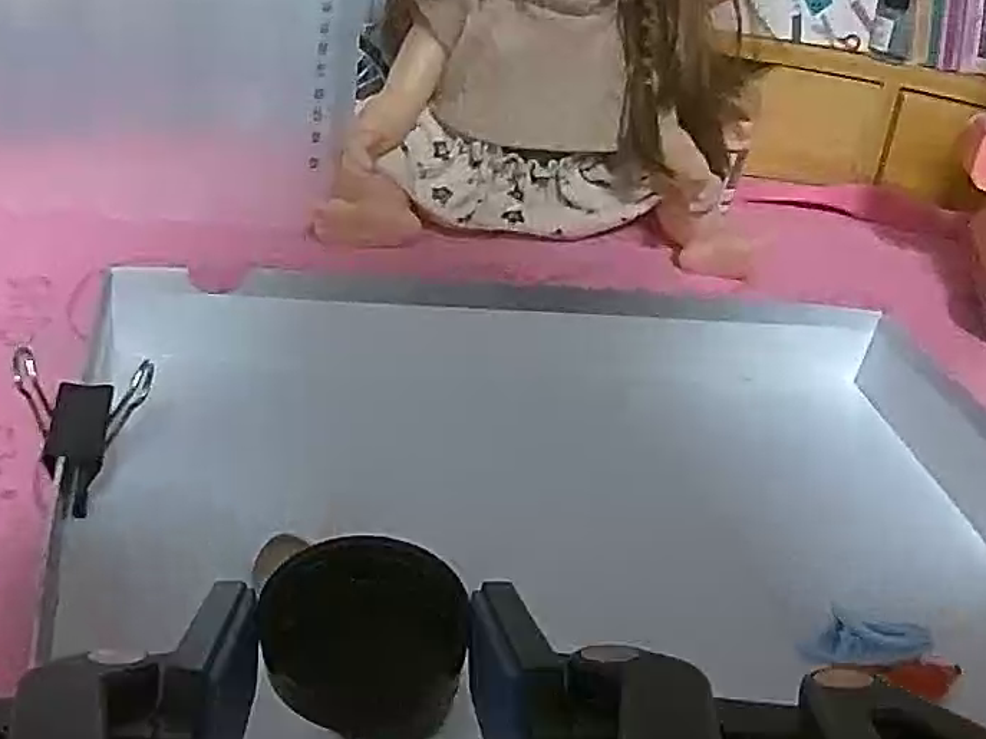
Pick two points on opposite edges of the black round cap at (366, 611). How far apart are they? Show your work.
Physical size ≈ 3.2 cm
Edge pixels: (333, 732), (388, 537)
Apparent size = √((388 - 333)² + (732 - 537)²) = 203 px
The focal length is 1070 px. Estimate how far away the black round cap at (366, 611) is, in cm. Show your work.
Depth = focal length · physical size / apparent size = 1070 · 3.2 / 203 = 16.9 cm
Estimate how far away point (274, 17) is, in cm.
47.6
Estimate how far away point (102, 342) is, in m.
0.330
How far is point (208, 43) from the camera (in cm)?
47.5
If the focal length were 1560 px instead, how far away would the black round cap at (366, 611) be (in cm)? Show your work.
Depth = focal length · physical size / apparent size = 1560 · 3.2 / 203 = 24.6 cm
